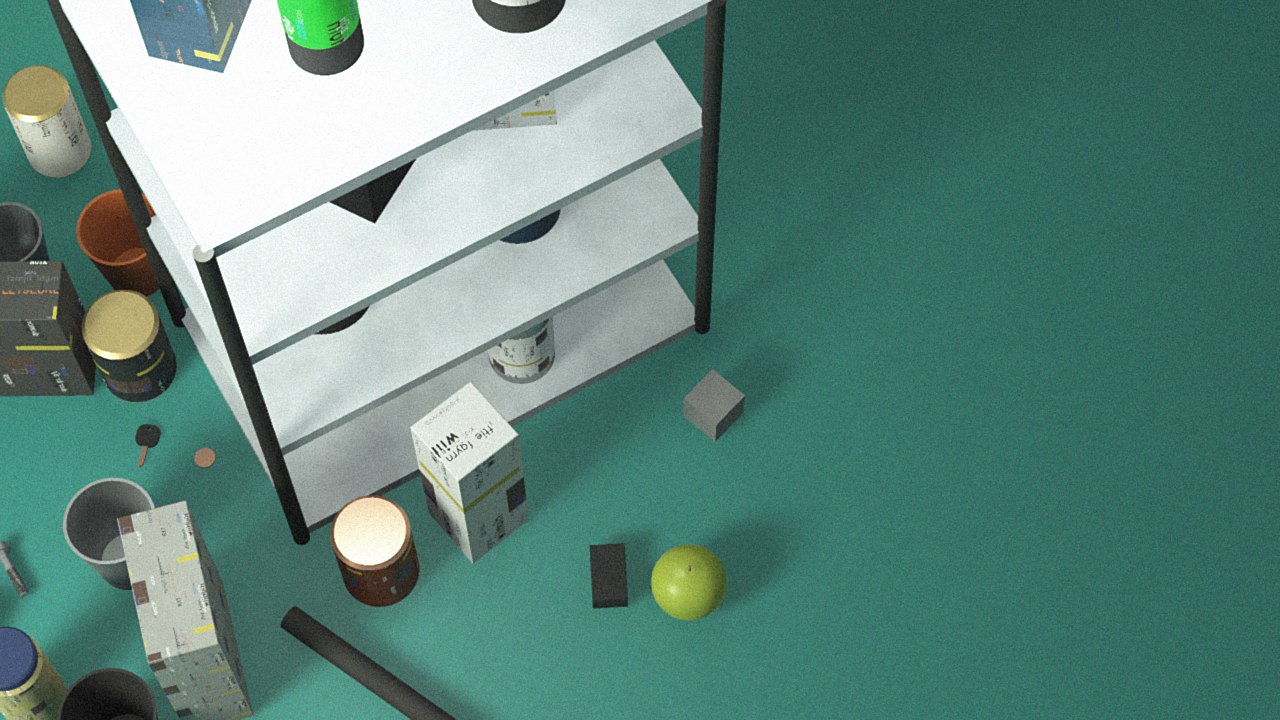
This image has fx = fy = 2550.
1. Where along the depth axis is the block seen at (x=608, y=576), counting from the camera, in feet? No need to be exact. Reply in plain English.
It's 8 feet away.
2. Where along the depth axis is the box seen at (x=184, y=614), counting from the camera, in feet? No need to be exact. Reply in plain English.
It's 7 feet away.
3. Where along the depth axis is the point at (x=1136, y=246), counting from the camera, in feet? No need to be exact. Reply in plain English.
It's 9 feet away.
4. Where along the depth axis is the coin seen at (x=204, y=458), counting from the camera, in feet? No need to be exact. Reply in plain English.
It's 8 feet away.
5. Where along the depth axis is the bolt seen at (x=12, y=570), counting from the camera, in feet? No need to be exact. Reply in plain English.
It's 8 feet away.
